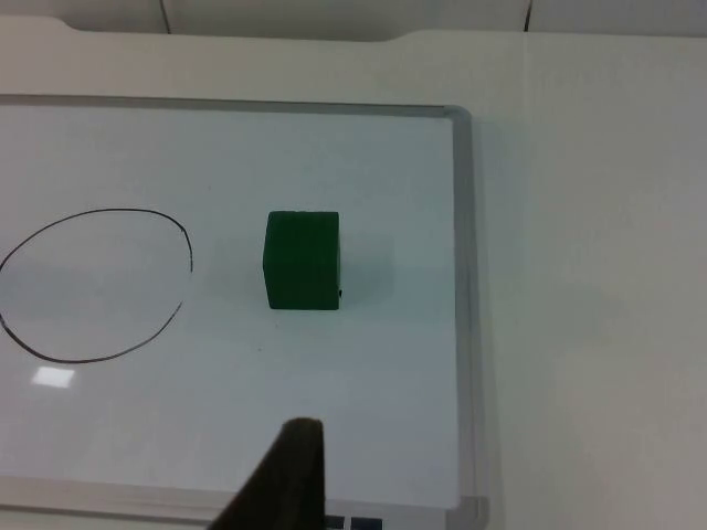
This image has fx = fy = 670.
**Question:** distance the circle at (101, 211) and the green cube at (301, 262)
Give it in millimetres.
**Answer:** 204 mm

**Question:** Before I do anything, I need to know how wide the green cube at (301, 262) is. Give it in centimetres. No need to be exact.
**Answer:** 5 cm

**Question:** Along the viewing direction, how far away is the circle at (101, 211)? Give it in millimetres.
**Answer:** 542 mm

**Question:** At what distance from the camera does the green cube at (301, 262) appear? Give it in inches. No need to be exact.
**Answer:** 17 in

